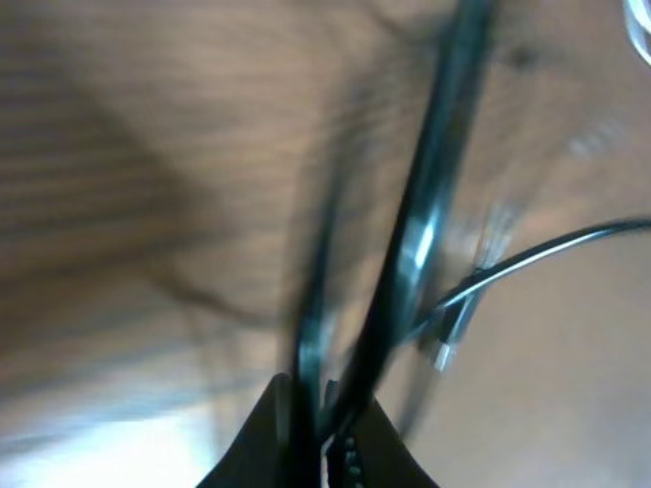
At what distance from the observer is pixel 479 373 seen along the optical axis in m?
0.21

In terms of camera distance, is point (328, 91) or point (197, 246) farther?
point (328, 91)

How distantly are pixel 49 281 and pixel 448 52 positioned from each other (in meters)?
0.19

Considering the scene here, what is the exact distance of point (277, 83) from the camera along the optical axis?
155 millimetres

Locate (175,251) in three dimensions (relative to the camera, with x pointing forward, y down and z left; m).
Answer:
(0.133, 0.002, 0.045)

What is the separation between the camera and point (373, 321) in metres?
0.17

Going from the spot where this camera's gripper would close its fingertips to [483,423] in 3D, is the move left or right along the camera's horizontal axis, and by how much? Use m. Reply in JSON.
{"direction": "right", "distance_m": 0.078}

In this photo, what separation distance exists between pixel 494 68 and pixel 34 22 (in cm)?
20.4

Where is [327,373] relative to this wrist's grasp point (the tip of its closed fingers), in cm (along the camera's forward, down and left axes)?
(6.5, 1.3, -0.3)

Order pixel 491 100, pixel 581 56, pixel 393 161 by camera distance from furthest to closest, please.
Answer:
pixel 581 56, pixel 491 100, pixel 393 161

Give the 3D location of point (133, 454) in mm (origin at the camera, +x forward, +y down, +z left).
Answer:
(123, 60, 54)

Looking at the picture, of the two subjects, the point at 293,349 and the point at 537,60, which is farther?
the point at 537,60

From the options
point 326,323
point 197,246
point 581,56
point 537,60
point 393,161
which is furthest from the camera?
point 581,56

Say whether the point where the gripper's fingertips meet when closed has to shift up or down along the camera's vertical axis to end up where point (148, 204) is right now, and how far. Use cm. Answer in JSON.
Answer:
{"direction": "up", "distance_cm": 4.6}

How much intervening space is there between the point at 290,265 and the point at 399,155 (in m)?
0.07

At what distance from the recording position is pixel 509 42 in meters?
0.24

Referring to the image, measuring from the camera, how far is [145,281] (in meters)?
0.13

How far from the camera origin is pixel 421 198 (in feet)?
0.63

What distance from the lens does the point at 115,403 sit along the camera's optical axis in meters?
0.12

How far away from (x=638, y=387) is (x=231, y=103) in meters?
0.34

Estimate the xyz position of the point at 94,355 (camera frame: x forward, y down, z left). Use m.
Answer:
(0.119, 0.031, 0.063)

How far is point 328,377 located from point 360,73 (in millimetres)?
119

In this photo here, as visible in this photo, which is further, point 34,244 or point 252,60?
point 252,60

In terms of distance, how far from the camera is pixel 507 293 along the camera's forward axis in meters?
0.23

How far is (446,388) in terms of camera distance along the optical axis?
0.20 metres

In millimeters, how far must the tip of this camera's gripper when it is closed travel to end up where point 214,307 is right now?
57

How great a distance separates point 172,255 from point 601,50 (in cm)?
31.9
